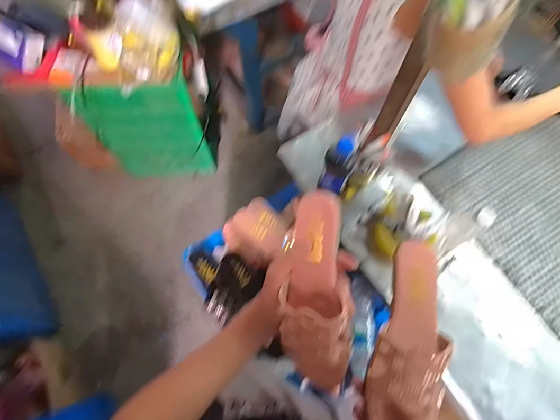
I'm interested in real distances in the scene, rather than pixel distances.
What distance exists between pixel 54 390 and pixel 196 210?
864mm

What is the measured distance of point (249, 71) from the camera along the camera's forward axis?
4.901ft

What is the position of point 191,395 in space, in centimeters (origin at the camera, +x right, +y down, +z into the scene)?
(-10.1, 21.4, 39.7)

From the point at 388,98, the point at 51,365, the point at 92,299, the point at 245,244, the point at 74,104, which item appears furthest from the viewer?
the point at 92,299

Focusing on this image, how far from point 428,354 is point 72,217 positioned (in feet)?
5.483

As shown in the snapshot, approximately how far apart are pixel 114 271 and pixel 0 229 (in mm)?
462

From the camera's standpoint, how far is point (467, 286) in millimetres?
753

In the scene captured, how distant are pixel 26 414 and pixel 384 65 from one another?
158.2cm

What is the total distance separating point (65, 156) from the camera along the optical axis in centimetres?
156.2

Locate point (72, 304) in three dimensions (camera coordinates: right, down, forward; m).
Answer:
(-0.911, 0.418, 1.516)

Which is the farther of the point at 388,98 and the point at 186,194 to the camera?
the point at 186,194

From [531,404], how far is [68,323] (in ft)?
5.318

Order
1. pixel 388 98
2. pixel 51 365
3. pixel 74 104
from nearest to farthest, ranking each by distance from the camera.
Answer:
pixel 388 98, pixel 74 104, pixel 51 365

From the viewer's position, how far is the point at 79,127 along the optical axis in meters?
1.519

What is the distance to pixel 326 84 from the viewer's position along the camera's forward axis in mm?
986

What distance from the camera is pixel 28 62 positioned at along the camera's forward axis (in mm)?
982

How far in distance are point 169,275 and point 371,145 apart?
1.179 m

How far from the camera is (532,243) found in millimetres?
830

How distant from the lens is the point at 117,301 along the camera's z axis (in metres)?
1.534

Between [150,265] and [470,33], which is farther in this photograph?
[150,265]

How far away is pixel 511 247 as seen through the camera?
2.708 ft

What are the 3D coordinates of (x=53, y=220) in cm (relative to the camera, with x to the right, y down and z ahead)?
(-104.2, 5.0, 158.5)

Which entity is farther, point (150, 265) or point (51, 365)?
point (150, 265)
